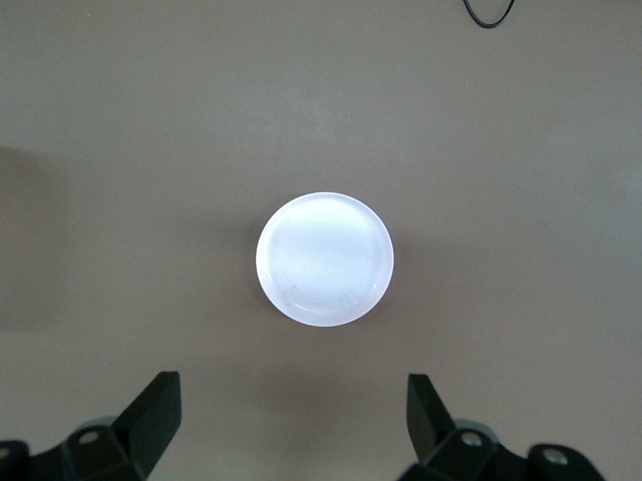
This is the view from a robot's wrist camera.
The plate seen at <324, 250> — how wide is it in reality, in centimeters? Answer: About 18.5 centimeters across.
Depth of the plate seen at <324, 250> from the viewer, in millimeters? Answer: Approximately 526 millimeters.
